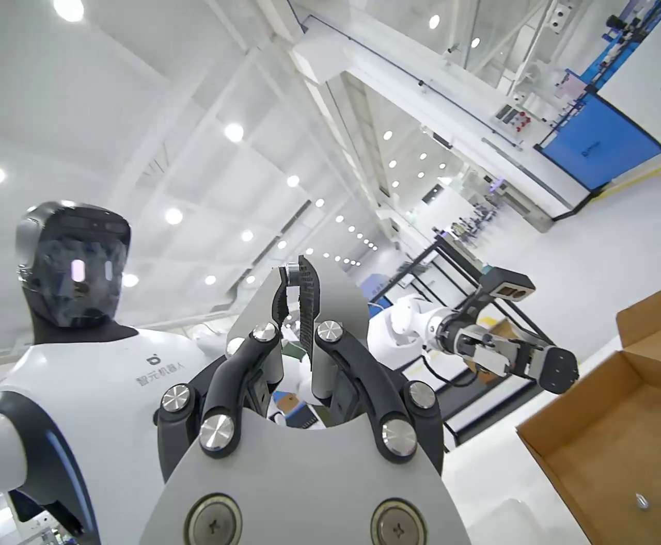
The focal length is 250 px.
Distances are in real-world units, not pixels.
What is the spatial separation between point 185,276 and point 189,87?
2885 mm

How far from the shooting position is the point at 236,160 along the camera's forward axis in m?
3.516

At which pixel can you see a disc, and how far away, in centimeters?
[292, 269], 12.6 centimeters

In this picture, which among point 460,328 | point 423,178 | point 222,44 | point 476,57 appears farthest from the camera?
point 423,178

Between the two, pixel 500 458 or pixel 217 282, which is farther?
pixel 217 282

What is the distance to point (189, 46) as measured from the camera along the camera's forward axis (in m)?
2.330

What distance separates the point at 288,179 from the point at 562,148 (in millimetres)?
3983

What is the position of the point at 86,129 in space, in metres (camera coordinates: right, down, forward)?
(-2.197, -1.281, 2.224)

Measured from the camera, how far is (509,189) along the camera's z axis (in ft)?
11.637

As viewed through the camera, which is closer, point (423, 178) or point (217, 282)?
point (217, 282)

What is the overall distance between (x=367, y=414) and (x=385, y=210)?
6.453m

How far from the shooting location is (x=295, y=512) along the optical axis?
47 millimetres

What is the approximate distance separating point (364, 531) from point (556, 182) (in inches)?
182.08

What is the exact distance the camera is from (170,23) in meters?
2.116

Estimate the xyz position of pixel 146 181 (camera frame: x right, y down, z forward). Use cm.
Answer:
(-205.7, -98.4, 292.2)

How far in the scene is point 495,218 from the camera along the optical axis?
4.373 meters

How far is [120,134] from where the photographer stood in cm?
243.4

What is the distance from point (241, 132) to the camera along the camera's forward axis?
10.788ft
